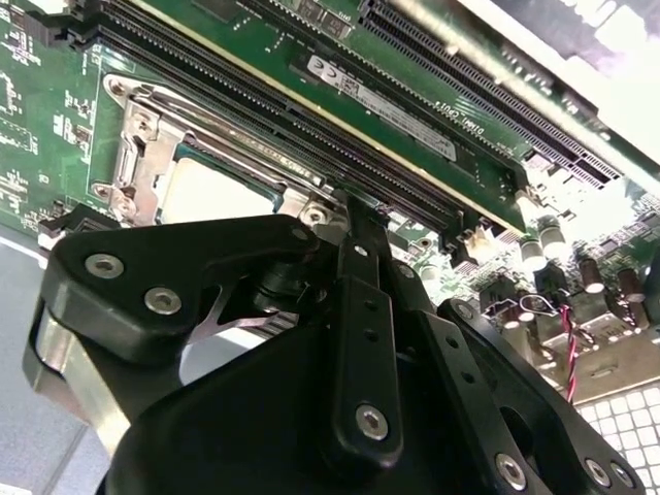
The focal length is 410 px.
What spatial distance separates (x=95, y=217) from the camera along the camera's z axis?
0.187 metres

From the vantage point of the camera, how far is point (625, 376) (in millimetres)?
153

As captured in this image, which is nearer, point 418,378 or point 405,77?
point 418,378

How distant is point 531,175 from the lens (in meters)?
0.136

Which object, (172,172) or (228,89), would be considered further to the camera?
(172,172)

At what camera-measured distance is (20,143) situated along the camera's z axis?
0.544 feet

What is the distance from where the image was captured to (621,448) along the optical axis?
14.6 centimetres

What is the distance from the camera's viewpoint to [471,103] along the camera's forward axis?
0.401ft

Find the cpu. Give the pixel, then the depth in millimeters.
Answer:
(210, 191), 155 millimeters

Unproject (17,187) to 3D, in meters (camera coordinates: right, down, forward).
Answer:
(-0.143, -0.027, 0.185)

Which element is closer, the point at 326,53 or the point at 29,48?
the point at 326,53

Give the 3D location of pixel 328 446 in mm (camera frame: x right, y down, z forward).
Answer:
(0, 29, 59)

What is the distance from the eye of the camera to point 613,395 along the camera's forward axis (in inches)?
6.14

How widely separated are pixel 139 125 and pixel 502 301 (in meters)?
0.153

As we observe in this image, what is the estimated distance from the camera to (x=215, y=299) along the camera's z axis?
9.6 cm

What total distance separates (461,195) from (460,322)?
3.7 centimetres

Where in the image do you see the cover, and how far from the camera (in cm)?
(140, 156), 15.1 cm

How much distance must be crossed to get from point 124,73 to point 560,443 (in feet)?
0.522

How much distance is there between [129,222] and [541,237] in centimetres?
17.0
